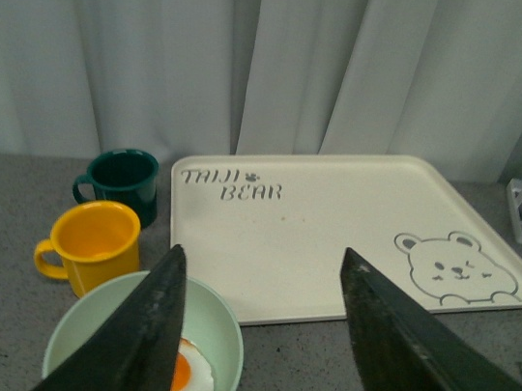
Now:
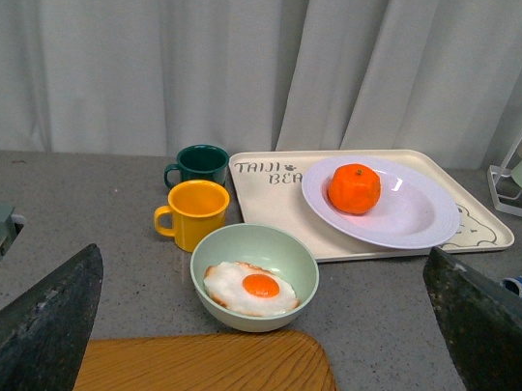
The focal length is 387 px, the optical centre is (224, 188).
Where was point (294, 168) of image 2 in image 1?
[257, 178]
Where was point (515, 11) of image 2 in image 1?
out of view
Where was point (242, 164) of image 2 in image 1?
[190, 172]
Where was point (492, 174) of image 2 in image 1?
[514, 191]
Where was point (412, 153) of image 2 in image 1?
[411, 160]
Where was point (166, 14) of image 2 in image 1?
out of view
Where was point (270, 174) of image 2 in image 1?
[224, 186]
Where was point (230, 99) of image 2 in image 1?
[172, 89]
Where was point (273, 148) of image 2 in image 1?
[232, 150]
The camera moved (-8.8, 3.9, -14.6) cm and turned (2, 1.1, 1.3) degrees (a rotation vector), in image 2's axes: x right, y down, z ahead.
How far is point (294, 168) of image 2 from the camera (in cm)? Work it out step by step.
In image 1: (257, 178)
Lens distortion: small
Corrected for the turn = (257, 178) rotated by (-2, -1.1, -1.3) degrees = (249, 191)
Shift in x = 249 - 294 = -45 px
Pixels from centre = 249 - 224 = 25 px
Depth = (focal length · move right - pixels from centre · move ahead) / shift = (387 · (-8.8) - 25 · (-14.6)) / (-45) = (-3405.6 - (-365)) / (-45) = -3040.6 / (-45) = 67.6 cm
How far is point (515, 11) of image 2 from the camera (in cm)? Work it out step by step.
In image 1: out of view, so can't triangulate
Depth by eye ≈ 56.6 cm
